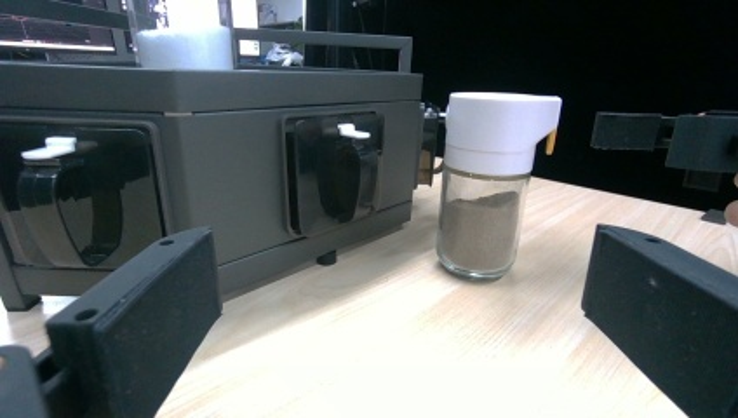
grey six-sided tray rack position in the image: <209, 166>
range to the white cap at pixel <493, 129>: 222 mm
